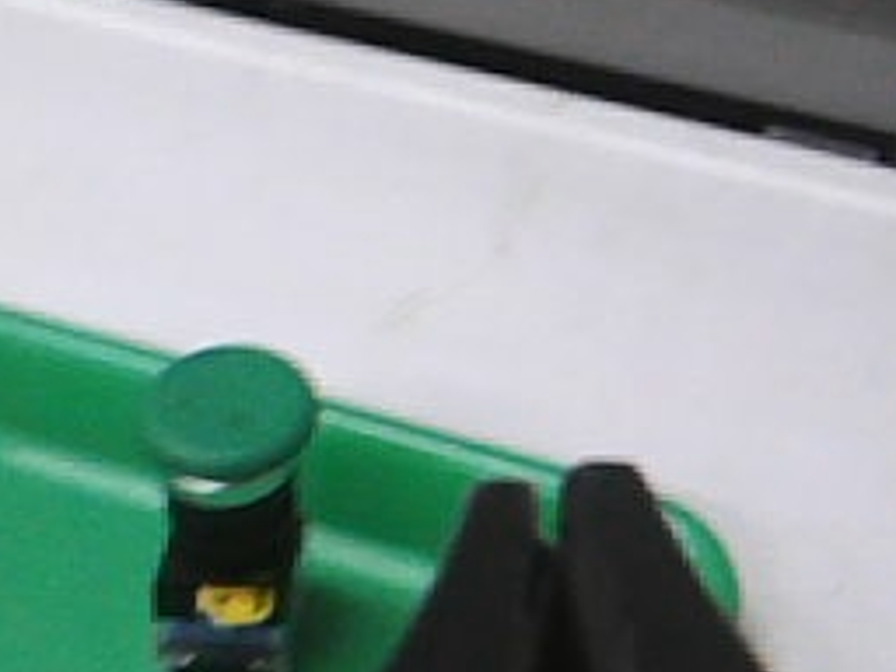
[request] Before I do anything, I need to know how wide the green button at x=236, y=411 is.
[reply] Just about 1.4 inches.
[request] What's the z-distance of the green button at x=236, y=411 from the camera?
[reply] 14.5 inches or so.
